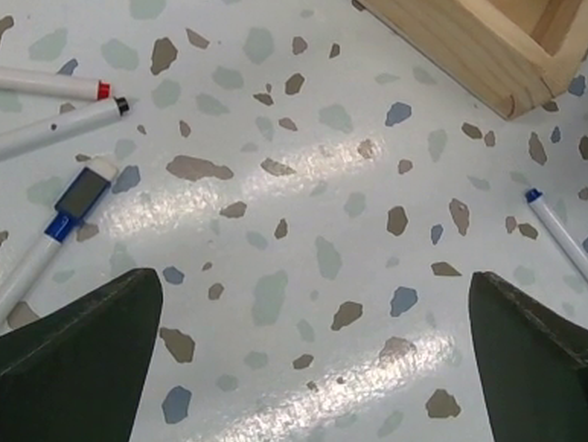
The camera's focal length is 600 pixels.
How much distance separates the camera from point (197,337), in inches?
11.0 inches.

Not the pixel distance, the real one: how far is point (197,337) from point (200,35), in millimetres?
150 millimetres.

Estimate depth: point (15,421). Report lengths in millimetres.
87 millimetres.

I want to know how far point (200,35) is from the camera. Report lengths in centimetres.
30.4 centimetres.

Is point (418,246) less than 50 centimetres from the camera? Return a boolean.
True

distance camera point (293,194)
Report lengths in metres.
0.303 metres.

